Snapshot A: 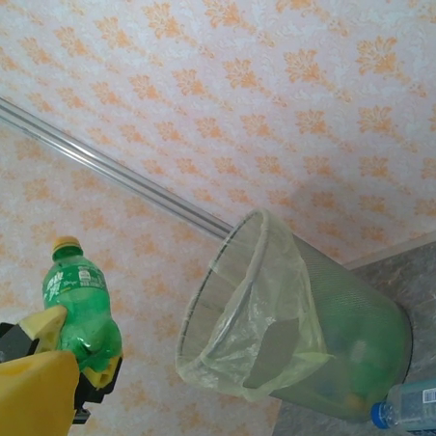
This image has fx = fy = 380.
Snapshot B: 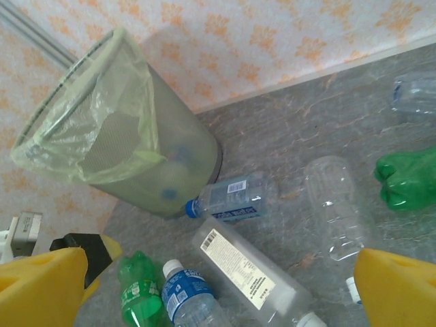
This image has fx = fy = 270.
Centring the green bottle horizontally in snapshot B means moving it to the right.
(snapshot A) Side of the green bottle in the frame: left.
